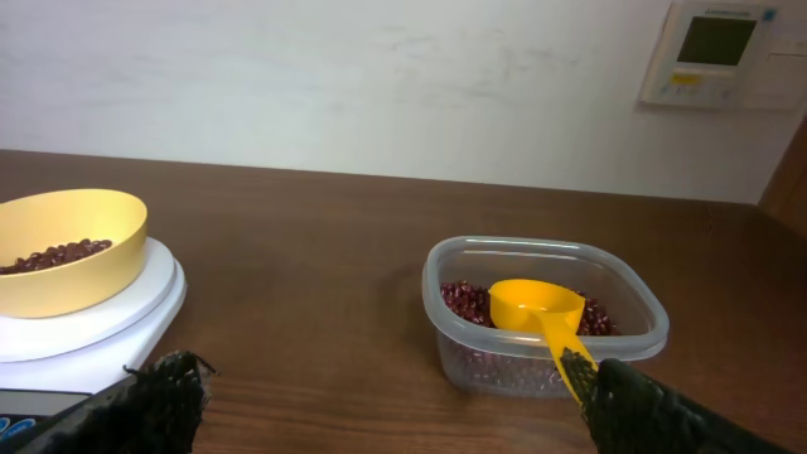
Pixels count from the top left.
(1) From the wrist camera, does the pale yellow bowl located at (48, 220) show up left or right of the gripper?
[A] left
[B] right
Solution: [A] left
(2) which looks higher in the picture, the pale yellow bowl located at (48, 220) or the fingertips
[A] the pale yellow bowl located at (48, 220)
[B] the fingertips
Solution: [A] the pale yellow bowl located at (48, 220)
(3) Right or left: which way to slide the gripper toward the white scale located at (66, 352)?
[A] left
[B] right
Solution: [A] left
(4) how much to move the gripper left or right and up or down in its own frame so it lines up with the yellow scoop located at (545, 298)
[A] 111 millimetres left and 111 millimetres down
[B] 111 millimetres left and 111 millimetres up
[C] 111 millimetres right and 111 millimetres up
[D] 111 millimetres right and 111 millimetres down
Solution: [D] 111 millimetres right and 111 millimetres down
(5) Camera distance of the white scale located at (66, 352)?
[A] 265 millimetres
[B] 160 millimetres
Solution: [A] 265 millimetres
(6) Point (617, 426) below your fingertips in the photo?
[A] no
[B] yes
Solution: [B] yes
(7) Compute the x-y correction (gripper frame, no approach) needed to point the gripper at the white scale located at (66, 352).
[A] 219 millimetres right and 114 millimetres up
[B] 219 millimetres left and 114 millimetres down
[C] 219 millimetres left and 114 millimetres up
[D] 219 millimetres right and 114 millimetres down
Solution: [B] 219 millimetres left and 114 millimetres down
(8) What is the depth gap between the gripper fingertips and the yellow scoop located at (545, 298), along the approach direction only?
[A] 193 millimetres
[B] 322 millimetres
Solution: [A] 193 millimetres
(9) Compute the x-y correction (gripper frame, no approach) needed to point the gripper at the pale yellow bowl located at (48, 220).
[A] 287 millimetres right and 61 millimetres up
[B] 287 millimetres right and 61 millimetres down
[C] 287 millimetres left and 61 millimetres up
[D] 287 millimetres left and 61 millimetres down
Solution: [D] 287 millimetres left and 61 millimetres down
